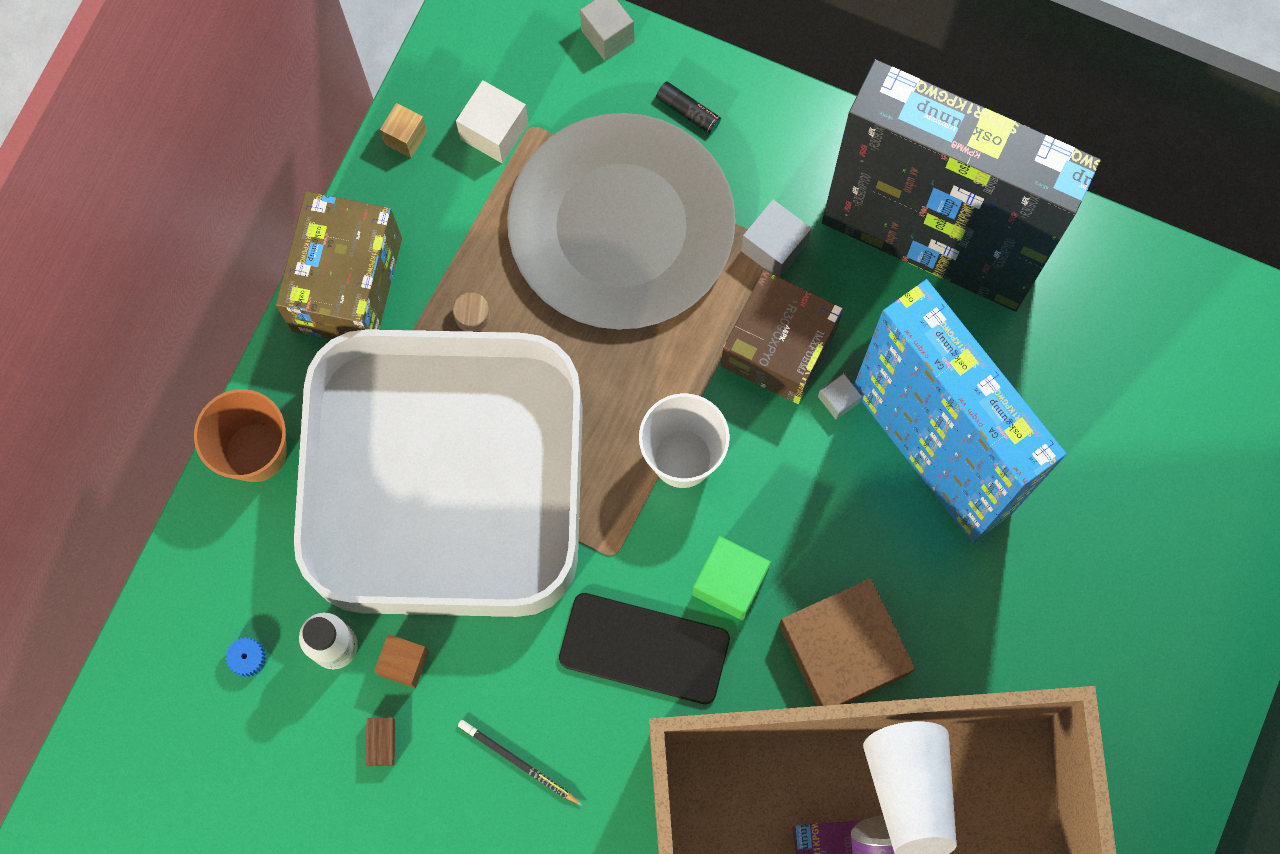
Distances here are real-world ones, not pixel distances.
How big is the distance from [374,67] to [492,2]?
0.858 meters

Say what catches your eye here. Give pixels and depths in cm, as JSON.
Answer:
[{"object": "cube", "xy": [492, 121], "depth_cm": 204.0}, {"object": "box", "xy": [781, 336], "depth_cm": 196.2}]

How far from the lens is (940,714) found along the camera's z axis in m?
1.816

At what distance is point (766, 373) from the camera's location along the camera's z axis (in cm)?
197.2

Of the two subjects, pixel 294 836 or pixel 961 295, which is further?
pixel 961 295

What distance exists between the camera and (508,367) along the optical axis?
6.648 ft

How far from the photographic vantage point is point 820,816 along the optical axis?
6.306ft

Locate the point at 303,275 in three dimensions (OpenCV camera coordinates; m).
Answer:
(-0.331, -0.149, 1.958)

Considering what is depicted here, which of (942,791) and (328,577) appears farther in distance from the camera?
(328,577)

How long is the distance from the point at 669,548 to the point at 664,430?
0.386ft

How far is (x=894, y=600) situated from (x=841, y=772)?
0.583 ft

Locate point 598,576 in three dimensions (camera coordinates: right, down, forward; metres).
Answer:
(-0.041, 0.149, 1.981)

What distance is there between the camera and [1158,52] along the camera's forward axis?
6.459 feet

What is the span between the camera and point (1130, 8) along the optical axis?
296.2 centimetres

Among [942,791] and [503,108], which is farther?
[503,108]

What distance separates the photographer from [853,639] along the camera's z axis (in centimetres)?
191.9

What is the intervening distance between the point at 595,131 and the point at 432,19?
8.74 inches

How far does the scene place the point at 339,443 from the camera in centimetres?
200.9
